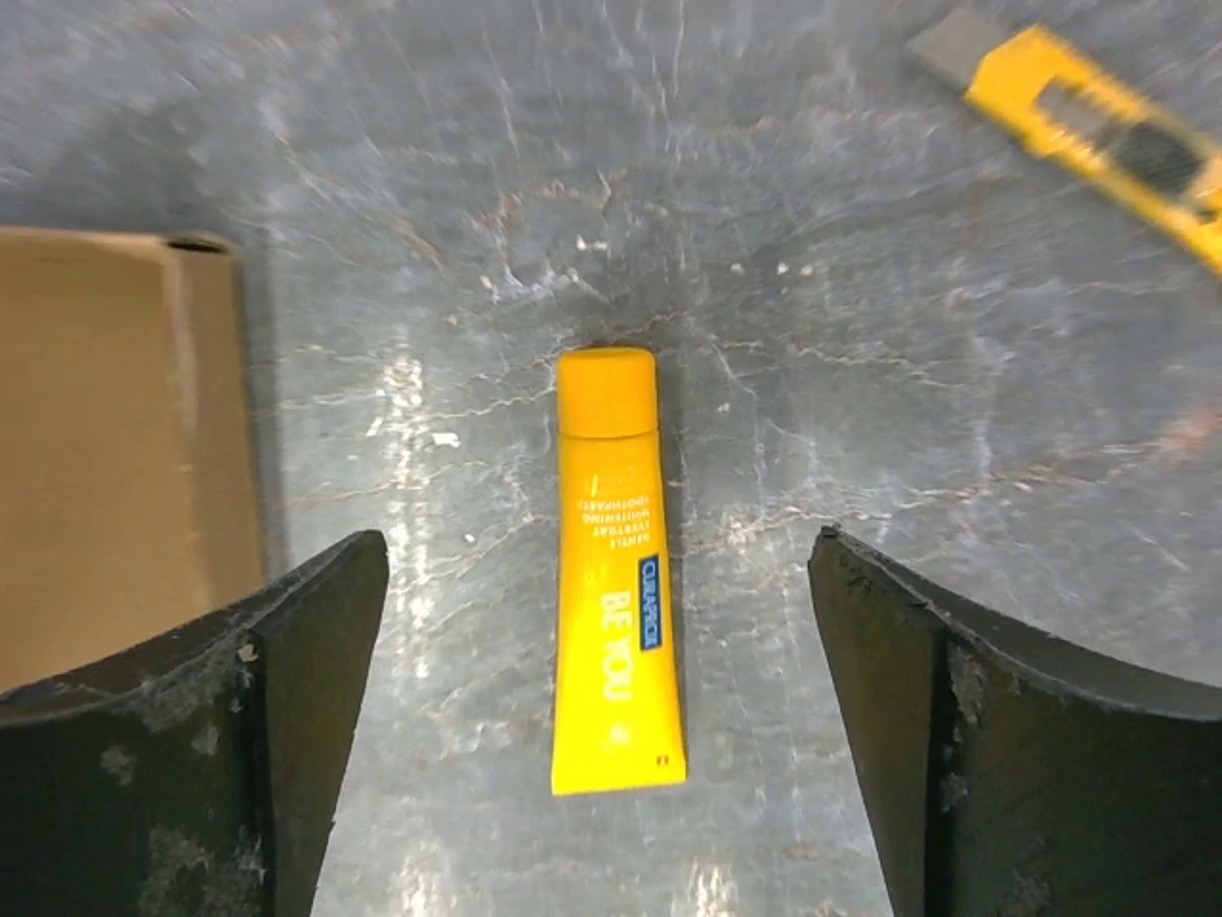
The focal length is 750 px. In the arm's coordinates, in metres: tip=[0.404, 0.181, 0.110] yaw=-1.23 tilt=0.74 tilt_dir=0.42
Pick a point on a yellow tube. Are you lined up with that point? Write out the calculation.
Yellow tube: at (617, 740)
Going straight down, the gripper lands at: (612, 491)
Error right in the image ≈ 0.000 m
Error up in the image ≈ -0.086 m
Image right, in the arm's axes = (cos(yaw), sin(yaw)) = (cos(-1.23), sin(-1.23)) = (0.334, -0.942)
Image up, in the arm's axes = (-sin(yaw), cos(yaw)) = (0.942, 0.334)
Move = error right * image right + error up * image up = 0.000 * (0.334, -0.942) + (-0.086) * (0.942, 0.334) = (-0.081, -0.029) m
New position = tip + move = (0.404, 0.181) + (-0.081, -0.029) = (0.323, 0.152) m
Distance to move = sqrt((-0.081)^2 + (-0.029)^2) = 0.086 m
Lined up (within 0.02 m)? 0.086 >= 0.02, so no
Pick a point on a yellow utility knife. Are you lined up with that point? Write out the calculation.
Yellow utility knife: at (1072, 113)
Going straight down, the gripper lands at: (612, 491)
Error right in the image ≈ 0.127 m
Error up in the image ≈ 0.104 m
Image right, in the arm's axes = (cos(yaw), sin(yaw)) = (cos(-1.23), sin(-1.23)) = (0.334, -0.942)
Image up, in the arm's axes = (-sin(yaw), cos(yaw)) = (0.942, 0.334)
Move = error right * image right + error up * image up = 0.127 * (0.334, -0.942) + 0.104 * (0.942, 0.334) = (0.140, -0.085) m
New position = tip + move = (0.404, 0.181) + (0.140, -0.085) = (0.544, 0.096) m
Distance to move = sqrt(0.140^2 + (-0.085)^2) = 0.164 m
Lined up (within 0.02 m)? 0.164 >= 0.02, so no
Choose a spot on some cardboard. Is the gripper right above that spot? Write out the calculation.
Cardboard: at (128, 505)
Going straight down, the gripper lands at: (612, 491)
Error right in the image ≈ -0.165 m
Error up in the image ≈ -0.010 m
Image right, in the arm's axes = (cos(yaw), sin(yaw)) = (cos(-1.23), sin(-1.23)) = (0.334, -0.942)
Image up, in the arm's axes = (-sin(yaw), cos(yaw)) = (0.942, 0.334)
Move = error right * image right + error up * image up = -0.165 * (0.334, -0.942) + (-0.010) * (0.942, 0.334) = (-0.065, 0.152) m
New position = tip + move = (0.404, 0.181) + (-0.065, 0.152) = (0.339, 0.333) m
Distance to move = sqrt((-0.065)^2 + 0.152^2) = 0.165 m
Lined up (within 0.02 m)? 0.165 >= 0.02, so no
